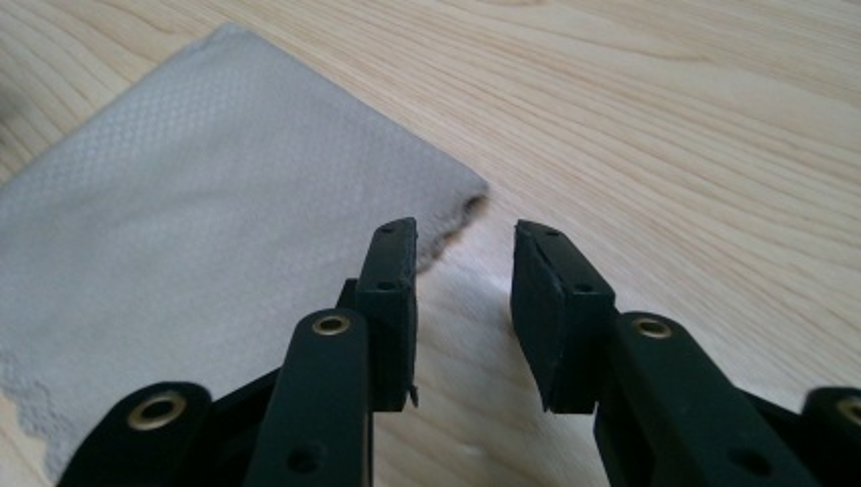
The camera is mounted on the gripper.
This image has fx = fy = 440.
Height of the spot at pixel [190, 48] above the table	0.0 centimeters
